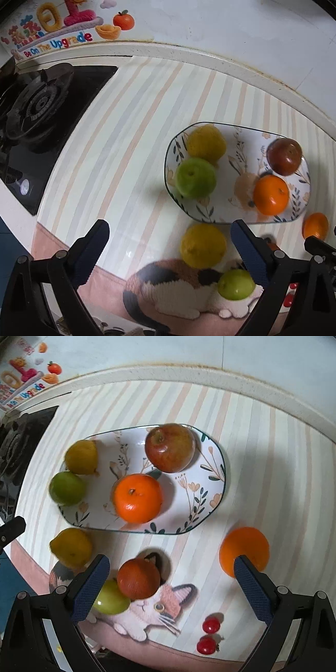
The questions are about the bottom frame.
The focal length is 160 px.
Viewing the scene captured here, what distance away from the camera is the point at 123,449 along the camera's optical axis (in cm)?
24.4

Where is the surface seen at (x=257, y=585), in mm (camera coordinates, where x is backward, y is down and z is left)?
(-71, 45, -50)

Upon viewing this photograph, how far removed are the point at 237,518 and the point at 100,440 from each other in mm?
248

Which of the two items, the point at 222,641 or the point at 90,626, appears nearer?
the point at 222,641

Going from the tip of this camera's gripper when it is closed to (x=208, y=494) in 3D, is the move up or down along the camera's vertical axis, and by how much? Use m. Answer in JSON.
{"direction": "up", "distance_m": 0.055}

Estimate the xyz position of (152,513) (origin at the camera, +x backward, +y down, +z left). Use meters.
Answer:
(-0.182, 0.010, 0.018)

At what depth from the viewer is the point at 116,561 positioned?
223mm

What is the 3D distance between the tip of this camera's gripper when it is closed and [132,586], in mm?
77

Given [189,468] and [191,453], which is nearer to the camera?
[191,453]

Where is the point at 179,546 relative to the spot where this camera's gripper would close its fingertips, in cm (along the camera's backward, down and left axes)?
(-8.5, 1.4, -1.1)

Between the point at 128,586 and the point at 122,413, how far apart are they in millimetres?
299

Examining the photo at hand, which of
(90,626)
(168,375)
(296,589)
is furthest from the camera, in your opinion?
(168,375)

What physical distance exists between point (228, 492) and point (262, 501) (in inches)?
2.12

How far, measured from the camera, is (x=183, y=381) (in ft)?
0.851

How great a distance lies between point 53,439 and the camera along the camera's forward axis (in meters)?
0.305

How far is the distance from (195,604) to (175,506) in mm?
145

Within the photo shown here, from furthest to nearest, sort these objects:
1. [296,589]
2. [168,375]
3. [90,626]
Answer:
1. [168,375]
2. [90,626]
3. [296,589]

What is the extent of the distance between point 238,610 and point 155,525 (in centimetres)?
17.5

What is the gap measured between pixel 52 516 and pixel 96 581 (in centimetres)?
26.0

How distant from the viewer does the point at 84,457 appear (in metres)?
0.208

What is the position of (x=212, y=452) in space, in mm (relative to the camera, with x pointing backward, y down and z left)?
(-202, -70, -59)

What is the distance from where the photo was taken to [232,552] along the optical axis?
16.0cm

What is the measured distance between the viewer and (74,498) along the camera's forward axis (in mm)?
209

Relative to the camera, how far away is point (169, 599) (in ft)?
0.655

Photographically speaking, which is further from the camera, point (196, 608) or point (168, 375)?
point (168, 375)

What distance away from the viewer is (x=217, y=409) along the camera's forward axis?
0.240 m

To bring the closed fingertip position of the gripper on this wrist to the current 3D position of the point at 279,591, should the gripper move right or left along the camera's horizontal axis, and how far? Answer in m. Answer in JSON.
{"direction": "right", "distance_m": 0.056}
